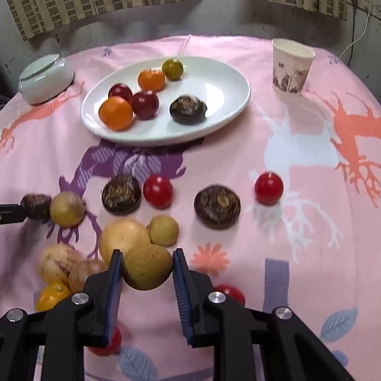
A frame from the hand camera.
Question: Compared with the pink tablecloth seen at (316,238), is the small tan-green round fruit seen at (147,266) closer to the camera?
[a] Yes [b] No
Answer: a

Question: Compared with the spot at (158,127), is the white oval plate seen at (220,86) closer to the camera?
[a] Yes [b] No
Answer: b

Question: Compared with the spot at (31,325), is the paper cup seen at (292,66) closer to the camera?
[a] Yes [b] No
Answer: b

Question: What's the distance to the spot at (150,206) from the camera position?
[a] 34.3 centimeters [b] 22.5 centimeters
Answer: b

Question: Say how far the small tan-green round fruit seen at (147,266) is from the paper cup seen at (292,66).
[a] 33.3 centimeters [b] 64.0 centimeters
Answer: a

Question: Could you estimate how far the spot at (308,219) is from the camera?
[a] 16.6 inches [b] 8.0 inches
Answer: b

